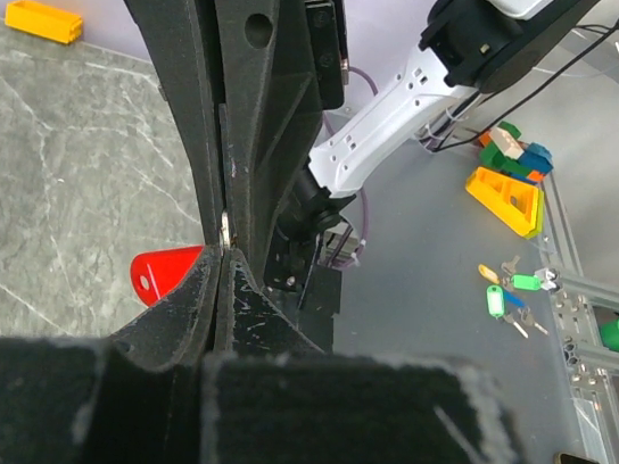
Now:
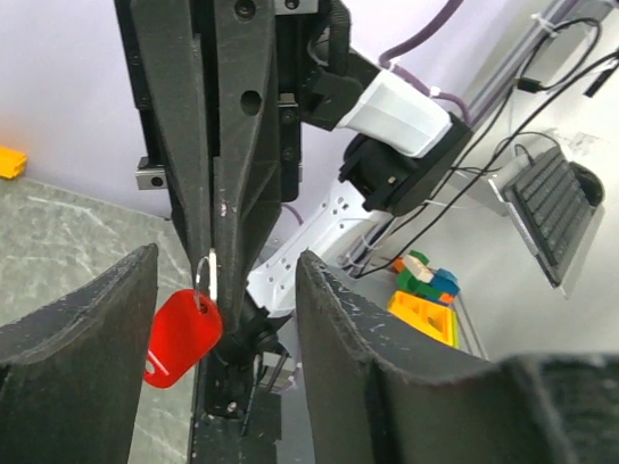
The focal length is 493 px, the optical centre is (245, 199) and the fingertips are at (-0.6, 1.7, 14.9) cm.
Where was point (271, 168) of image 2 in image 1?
[304, 82]
